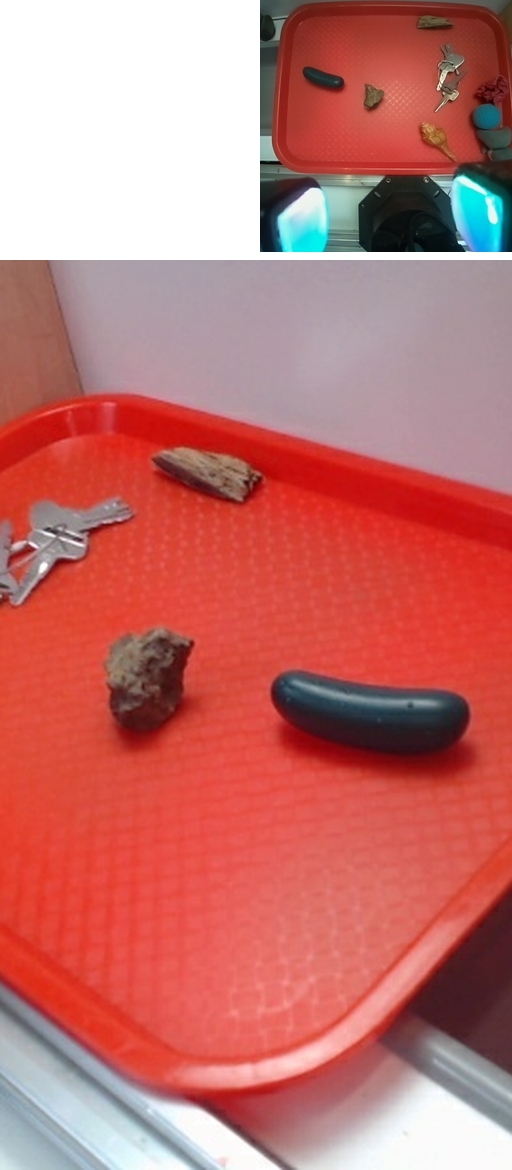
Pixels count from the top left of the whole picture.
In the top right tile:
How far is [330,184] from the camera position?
282mm

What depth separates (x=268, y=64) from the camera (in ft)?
0.994

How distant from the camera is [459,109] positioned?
0.288 meters

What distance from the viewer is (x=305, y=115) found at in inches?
11.30

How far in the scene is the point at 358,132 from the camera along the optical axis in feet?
0.937

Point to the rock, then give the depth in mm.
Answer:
[372,96], 273 mm

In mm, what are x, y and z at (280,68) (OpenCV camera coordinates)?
(-175, -95, 281)

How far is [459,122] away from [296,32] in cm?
32.5

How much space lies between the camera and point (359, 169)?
270 millimetres

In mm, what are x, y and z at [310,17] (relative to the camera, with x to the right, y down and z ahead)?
(-137, -195, 303)

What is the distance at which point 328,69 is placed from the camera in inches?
11.56

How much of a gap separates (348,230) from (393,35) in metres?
0.338

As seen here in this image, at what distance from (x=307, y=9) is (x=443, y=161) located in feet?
1.156

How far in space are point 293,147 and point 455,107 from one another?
0.914 ft

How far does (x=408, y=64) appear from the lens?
0.294 metres
